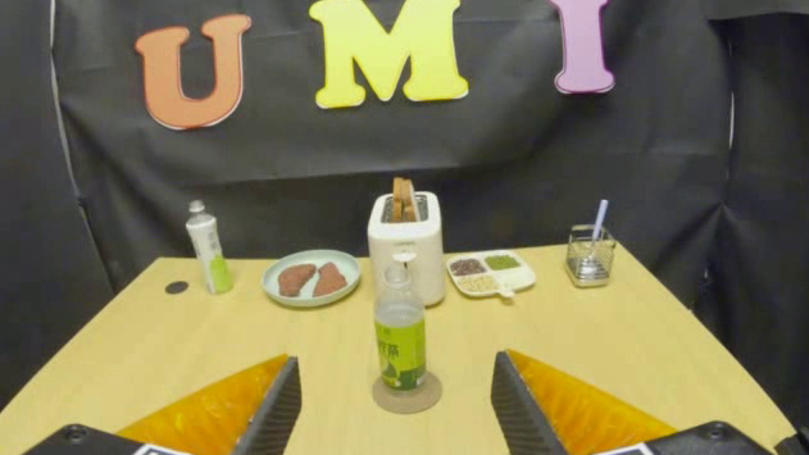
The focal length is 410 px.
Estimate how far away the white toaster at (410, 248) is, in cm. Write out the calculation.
True size ≈ 11.4 cm
Opposite edges: (370, 251), (441, 246)
Size in the image = sqrt((441 - 370)^2 + (251 - 246)^2) = 71 px
Depth = focal length * true size / size in the image = 410 * 11.4 / 71 = 65.8 cm
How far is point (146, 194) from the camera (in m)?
0.914
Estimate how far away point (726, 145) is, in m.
0.829
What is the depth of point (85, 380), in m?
0.430
